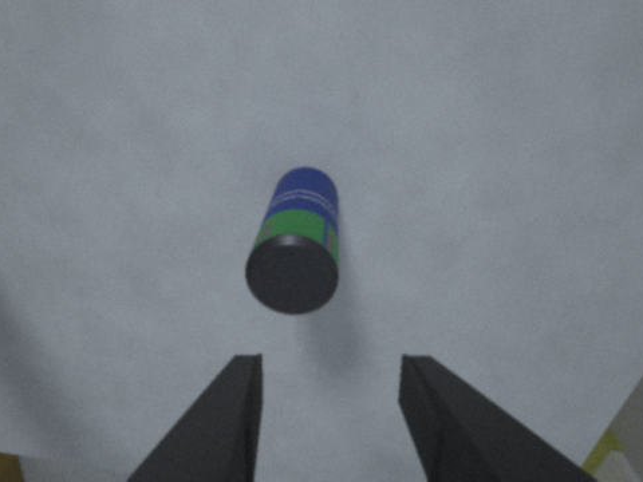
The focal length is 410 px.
### Let me know whether pixel (582, 101) is farther from the camera than 13 cm. Yes or no?
yes

### Can you measure the can near (296, 245) to pixel (43, 463)?
198.5 cm

### Tell me the distance from the camera to pixel (304, 134).
32.6 cm

